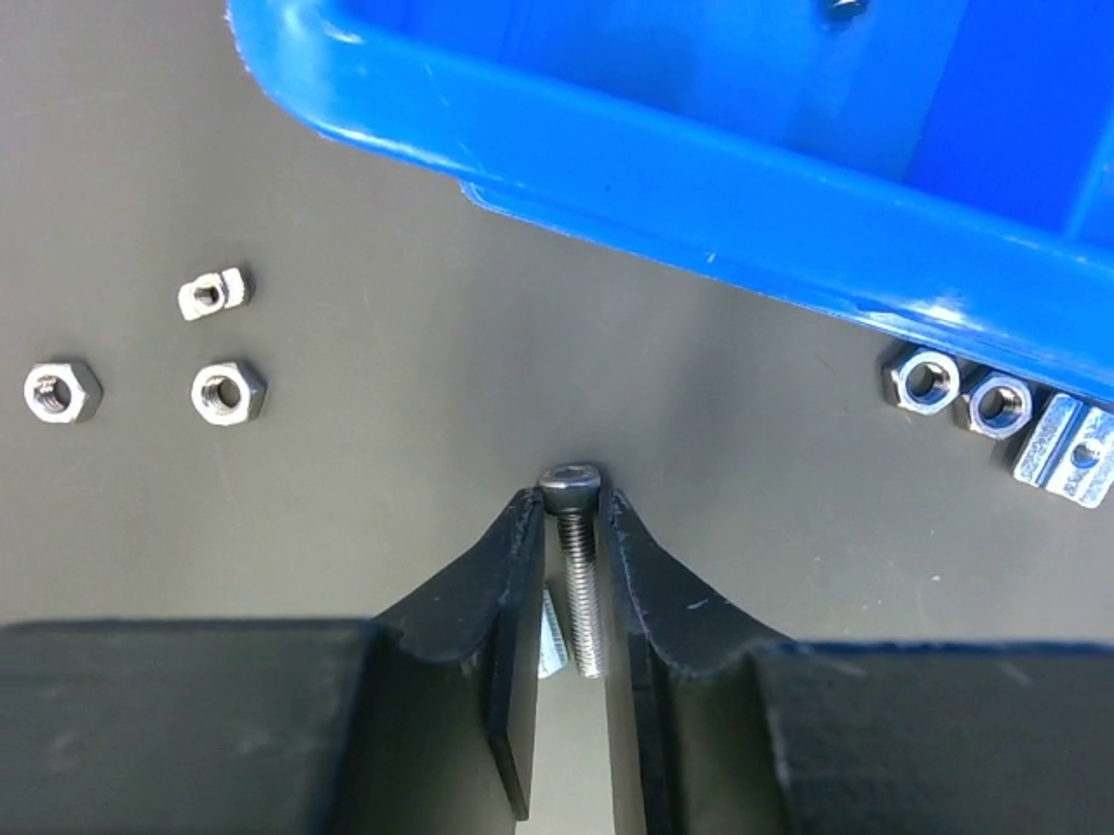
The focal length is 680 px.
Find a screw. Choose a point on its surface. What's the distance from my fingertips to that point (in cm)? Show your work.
Where the fingertips would meet: pixel (570, 506), depth: about 14.9 cm
Screw: pixel (583, 594), depth: about 15.2 cm
Ahead = object depth - fingertip depth = 15.2 - 14.9 = 0.3 cm
Right of the fingertips: about 0.3 cm
Down from the fingertips: about 2.0 cm
Total distance = sqrt(ahead^2 + right^2 + down^2) = sqrt(0.3^2 + 0.3^2 + 2.0^2) = 2.0 cm
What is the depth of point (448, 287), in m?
0.145
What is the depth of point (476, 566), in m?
0.098
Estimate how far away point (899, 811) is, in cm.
2.8
